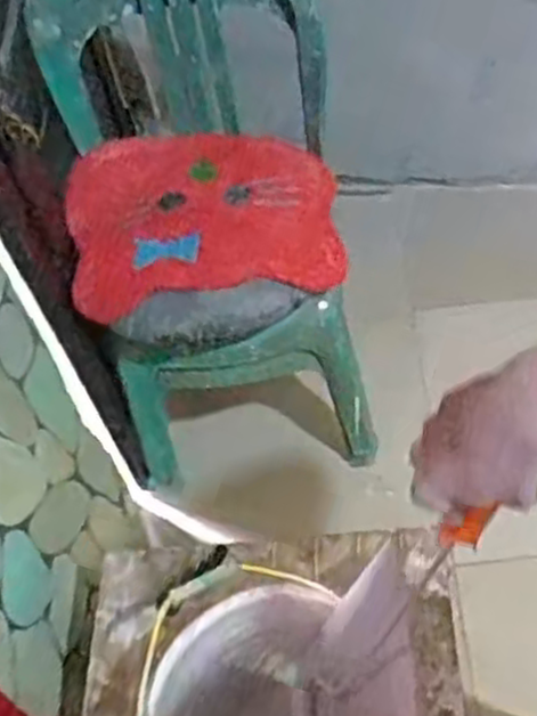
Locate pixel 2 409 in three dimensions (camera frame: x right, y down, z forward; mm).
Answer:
(-317, 60, 1089)

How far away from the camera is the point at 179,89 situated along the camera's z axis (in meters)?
1.363

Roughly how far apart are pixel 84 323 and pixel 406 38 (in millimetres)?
956

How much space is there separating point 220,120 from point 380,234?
0.669m

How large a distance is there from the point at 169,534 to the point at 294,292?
660 mm

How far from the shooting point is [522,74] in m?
1.729

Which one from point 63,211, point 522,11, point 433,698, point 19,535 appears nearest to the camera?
point 433,698

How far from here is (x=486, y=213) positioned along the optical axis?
75.46 inches

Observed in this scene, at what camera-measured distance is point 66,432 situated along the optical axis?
1.305 m

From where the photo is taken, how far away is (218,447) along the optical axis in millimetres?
1706

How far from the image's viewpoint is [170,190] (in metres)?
1.301

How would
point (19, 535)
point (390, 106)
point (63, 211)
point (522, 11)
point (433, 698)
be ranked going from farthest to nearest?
point (390, 106)
point (522, 11)
point (63, 211)
point (19, 535)
point (433, 698)

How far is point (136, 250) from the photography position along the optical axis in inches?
48.53

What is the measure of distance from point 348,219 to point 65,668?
114.1 cm

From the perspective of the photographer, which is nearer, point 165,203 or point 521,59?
point 165,203

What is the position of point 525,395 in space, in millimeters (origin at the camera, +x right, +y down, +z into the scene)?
(136, 19, 438)

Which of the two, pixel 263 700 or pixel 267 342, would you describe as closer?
pixel 263 700

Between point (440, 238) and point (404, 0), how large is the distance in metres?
0.549

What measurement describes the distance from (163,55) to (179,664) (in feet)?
2.895

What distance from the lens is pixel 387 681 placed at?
2.421 feet

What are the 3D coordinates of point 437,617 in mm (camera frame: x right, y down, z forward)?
(208, 315, 1034)

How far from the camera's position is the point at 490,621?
1520mm

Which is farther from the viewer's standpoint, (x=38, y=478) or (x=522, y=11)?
(x=522, y=11)
